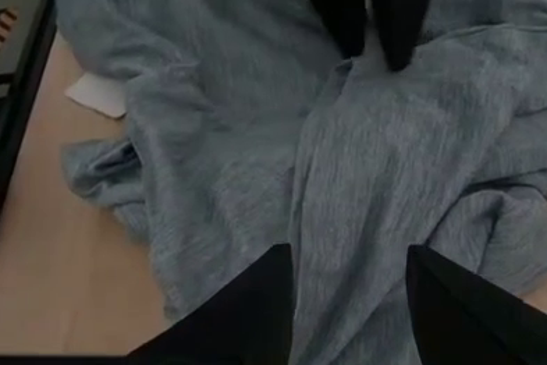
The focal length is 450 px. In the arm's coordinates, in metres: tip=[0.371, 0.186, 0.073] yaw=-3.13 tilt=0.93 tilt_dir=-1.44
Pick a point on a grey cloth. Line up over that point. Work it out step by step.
Grey cloth: at (329, 155)
Where the gripper would land: (365, 327)
Gap right in the picture ≈ -0.010 m
Gap up in the picture ≈ 0.065 m
Picture right, in the arm's axes = (cos(yaw), sin(yaw)) = (cos(-3.13), sin(-3.13)) = (-1.000, -0.012)
Picture up, in the arm's axes = (-sin(yaw), cos(yaw)) = (0.012, -1.000)
Move = gap right × picture right + gap up × picture up = -0.010 × (-1.000, -0.012) + 0.065 × (0.012, -1.000) = (0.011, -0.065) m
Target = tip + move = (0.371, 0.186) + (0.011, -0.065) = (0.382, 0.121) m
Length of the move = √(0.011² + (-0.065)²) = 0.066 m
Lined up before the move (within 0.02 m)? 0.066 ≥ 0.02, so no
